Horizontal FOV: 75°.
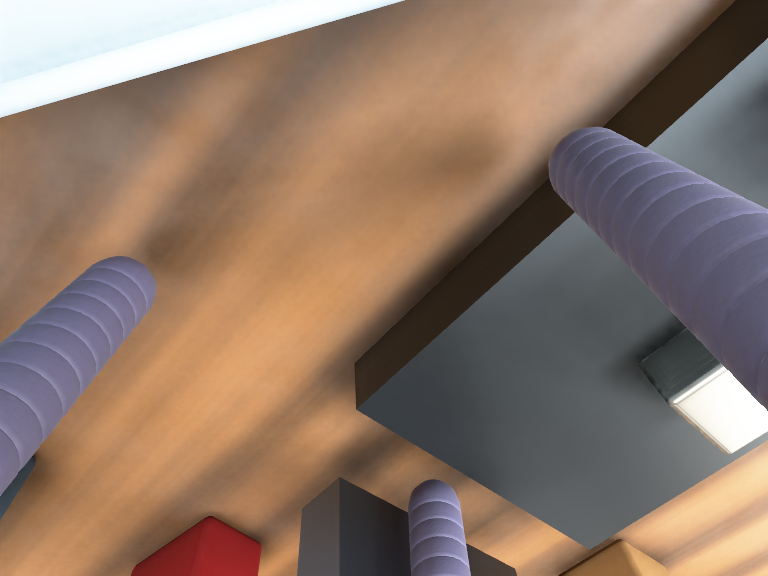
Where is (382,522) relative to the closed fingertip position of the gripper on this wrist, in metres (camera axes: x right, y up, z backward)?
(0.001, -0.066, -0.023)

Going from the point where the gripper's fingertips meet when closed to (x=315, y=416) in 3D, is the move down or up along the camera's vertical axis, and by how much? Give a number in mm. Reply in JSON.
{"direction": "down", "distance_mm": 35}

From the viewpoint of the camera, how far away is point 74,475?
186 mm

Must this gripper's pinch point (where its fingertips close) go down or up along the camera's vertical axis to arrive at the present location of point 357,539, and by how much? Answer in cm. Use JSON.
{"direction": "down", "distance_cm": 6.5}

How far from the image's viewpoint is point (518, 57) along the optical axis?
0.125 m

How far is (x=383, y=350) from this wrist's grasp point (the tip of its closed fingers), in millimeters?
20

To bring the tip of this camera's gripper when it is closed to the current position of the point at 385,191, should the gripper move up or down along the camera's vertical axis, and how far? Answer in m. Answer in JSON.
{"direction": "up", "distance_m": 0.038}

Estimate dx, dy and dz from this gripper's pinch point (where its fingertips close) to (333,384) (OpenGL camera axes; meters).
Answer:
(-0.016, -0.022, -0.033)

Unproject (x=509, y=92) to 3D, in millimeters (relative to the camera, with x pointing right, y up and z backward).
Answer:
(32, 50, -129)

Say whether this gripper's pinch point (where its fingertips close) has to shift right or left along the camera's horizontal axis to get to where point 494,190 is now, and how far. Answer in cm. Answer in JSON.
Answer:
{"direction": "right", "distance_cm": 3.3}

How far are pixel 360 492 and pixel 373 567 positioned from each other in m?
0.024

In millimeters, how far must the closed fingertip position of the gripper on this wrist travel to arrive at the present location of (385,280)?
19

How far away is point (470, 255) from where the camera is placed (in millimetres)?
150

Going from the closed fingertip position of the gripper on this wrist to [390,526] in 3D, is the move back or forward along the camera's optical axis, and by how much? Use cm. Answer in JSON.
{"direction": "forward", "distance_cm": 2.5}

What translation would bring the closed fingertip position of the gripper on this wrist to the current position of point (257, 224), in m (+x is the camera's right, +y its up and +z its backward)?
(-0.034, 0.029, -0.001)

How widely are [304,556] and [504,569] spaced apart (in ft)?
0.280

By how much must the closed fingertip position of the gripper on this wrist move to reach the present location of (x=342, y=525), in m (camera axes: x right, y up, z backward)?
(-0.011, -0.060, -0.010)

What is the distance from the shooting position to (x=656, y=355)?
0.145 m

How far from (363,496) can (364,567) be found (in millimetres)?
24

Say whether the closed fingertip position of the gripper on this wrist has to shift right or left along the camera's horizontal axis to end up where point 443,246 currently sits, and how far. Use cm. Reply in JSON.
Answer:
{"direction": "right", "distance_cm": 1.9}
